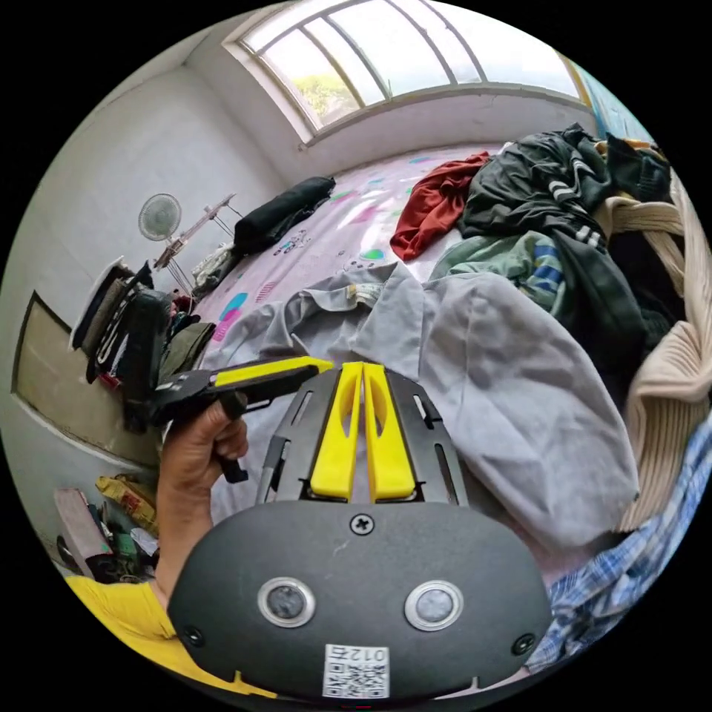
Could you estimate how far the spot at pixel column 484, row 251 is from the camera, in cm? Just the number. 24.2
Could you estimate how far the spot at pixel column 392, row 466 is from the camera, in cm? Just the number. 6.4
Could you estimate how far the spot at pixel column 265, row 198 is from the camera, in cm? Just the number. 156.5
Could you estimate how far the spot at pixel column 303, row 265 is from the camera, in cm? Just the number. 49.6
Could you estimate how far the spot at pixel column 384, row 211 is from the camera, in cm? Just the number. 49.8
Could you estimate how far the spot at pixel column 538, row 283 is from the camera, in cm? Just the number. 16.8
